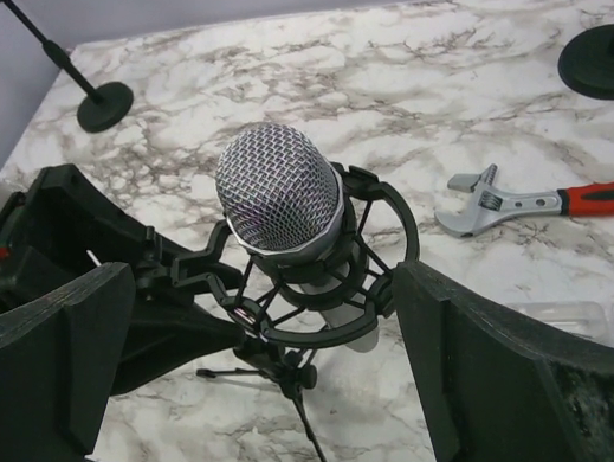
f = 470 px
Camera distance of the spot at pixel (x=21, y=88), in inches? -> 34.8 in from the camera.
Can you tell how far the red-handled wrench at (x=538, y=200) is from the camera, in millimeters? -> I'd say 497 mm.
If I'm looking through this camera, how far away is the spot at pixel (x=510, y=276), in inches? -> It's about 18.8 in away.
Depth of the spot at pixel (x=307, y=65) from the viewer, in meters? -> Depth: 0.708 m.
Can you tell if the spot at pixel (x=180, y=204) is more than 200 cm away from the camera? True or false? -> false
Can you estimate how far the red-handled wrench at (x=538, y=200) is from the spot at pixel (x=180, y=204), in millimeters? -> Around 447 mm, point to point.
